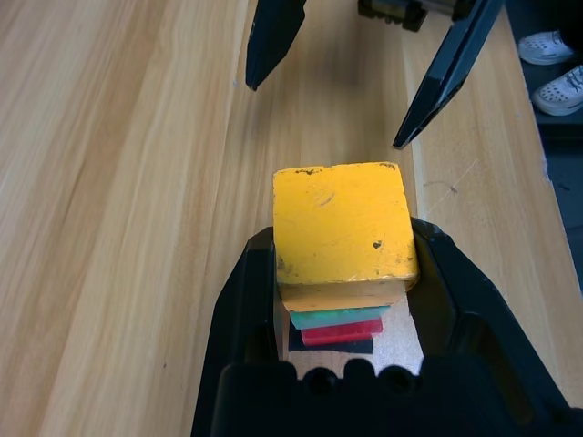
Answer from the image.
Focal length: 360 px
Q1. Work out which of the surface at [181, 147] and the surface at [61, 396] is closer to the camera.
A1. surface at [61, 396]

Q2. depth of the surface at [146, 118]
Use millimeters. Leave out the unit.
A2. 285

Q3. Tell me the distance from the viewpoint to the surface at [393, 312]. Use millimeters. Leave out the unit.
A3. 221

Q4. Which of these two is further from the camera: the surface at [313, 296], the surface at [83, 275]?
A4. surface at [83, 275]

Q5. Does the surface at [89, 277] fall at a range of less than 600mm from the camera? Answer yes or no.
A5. yes

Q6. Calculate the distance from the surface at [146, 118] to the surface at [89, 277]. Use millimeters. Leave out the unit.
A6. 128

